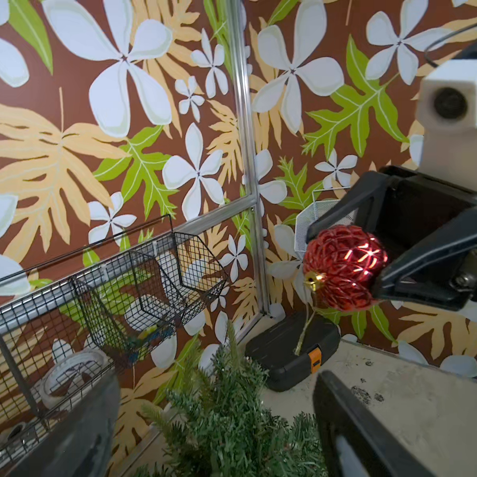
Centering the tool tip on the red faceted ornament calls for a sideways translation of 78 millimeters right.
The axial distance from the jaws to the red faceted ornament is 79 millimeters.
